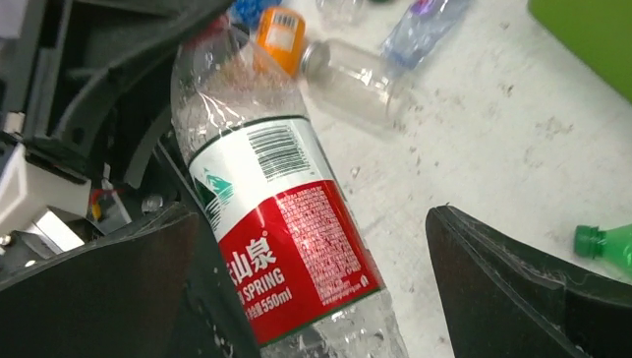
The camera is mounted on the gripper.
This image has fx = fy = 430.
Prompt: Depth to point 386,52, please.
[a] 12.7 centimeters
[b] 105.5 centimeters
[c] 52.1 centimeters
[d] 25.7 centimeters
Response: c

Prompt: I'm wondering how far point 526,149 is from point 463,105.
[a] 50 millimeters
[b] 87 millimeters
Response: b

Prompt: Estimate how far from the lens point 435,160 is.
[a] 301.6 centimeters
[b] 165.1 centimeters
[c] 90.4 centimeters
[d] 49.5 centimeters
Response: d

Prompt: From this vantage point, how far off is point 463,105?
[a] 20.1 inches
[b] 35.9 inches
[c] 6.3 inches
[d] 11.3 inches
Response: a

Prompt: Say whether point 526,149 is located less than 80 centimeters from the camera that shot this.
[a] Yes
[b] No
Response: a

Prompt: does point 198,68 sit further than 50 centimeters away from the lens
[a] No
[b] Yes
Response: a

